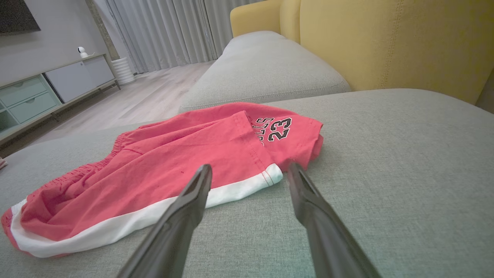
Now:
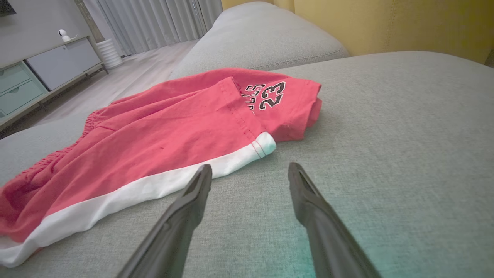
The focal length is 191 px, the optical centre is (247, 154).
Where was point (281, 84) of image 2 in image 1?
[287, 120]
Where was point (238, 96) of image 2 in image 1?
[250, 129]
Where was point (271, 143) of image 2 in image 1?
[279, 173]
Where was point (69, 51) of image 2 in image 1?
[85, 67]
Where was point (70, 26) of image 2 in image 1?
[88, 43]
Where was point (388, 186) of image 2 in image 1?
[379, 216]
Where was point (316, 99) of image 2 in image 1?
[318, 137]
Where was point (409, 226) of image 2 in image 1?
[395, 252]
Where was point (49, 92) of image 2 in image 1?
[63, 104]
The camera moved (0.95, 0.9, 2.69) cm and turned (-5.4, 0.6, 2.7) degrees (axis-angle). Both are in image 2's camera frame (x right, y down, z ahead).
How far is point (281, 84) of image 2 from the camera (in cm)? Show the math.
Match in image 1: (287, 120)
Lens distortion: small
With the camera's turn undone = (287, 120) rotated by (5.4, -0.6, -2.7) degrees = (284, 99)
Parallax in y = 99 - 84 = 15 px
Pixels from centre = 99 - 154 = -55 px
Depth = (focal length * move down - pixels from centre * move ahead) / parallax = (191 * 0.9 - (-55) * 2.69) / 15 = (171.9 - (-147.95)) / 15 = 319.85 / 15 = 21.3 cm
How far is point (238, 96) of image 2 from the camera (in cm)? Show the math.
Match in image 1: (250, 129)
Lens distortion: small
With the camera's turn undone = (250, 129) rotated by (5.4, -0.6, -2.7) degrees = (246, 110)
Parallax in y = 110 - 96 = 14 px
Pixels from centre = 110 - 154 = -44 px
Depth = (focal length * move down - pixels from centre * move ahead) / parallax = (191 * 0.9 - (-44) * 2.69) / 14 = (171.9 - (-118.36)) / 14 = 290.26 / 14 = 20.7 cm
